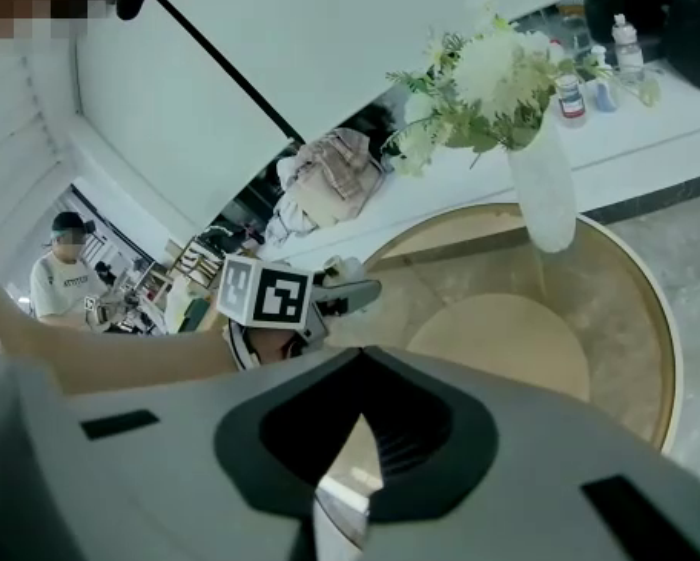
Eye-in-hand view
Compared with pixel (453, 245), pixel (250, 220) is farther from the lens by 1219mm.
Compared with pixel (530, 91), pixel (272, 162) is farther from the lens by 995mm.
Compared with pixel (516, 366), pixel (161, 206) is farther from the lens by 1443mm.
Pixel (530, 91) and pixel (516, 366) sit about 539mm from each other.
